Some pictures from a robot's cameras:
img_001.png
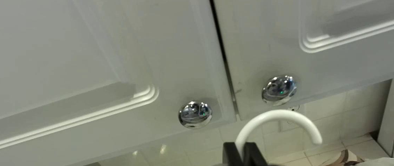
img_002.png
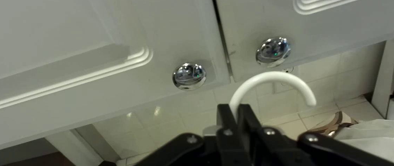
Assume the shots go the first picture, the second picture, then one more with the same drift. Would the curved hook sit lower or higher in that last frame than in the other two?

Higher.

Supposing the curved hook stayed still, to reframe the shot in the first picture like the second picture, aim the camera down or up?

Down.

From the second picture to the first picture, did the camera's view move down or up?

Up.

